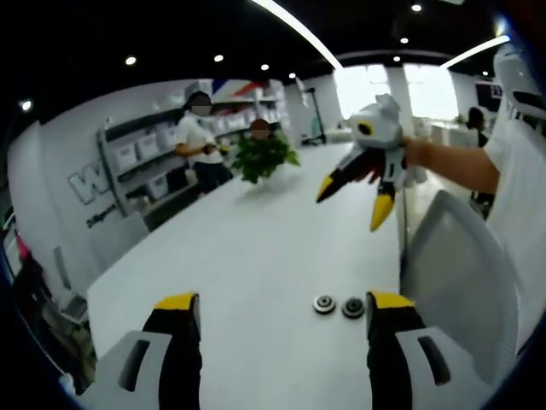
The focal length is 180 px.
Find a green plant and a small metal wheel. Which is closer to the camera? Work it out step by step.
Green plant: pixel (258, 157), depth ≈ 84.9 cm
Small metal wheel: pixel (325, 305), depth ≈ 30.0 cm
Comparison: 30.0 < 84.9
Closer to the camera: small metal wheel
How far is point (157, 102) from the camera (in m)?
1.606
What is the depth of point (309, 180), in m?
0.977
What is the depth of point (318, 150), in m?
1.677
